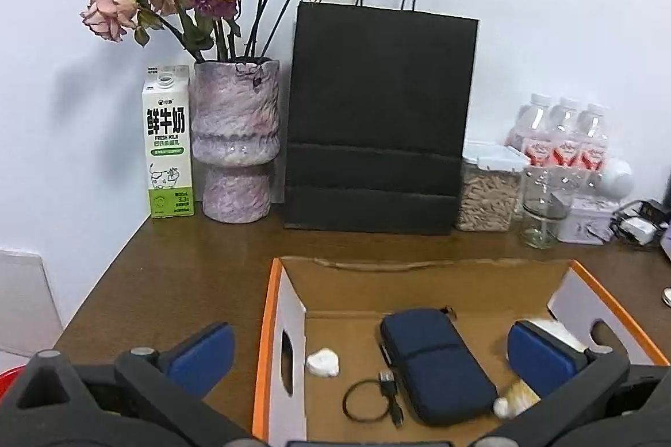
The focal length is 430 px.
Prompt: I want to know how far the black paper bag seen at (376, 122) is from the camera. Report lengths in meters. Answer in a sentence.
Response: In camera coordinates, the black paper bag seen at (376, 122) has a depth of 0.594 m.

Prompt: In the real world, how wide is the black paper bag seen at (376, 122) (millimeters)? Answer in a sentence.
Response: The black paper bag seen at (376, 122) has a width of 252 mm.

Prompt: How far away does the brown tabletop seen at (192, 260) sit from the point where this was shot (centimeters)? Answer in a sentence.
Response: The brown tabletop seen at (192, 260) sits 52.3 cm from the camera.

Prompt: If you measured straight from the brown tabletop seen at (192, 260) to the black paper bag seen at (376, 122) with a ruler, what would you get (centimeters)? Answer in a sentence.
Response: Between the brown tabletop seen at (192, 260) and the black paper bag seen at (376, 122), the distance is 31.3 cm.

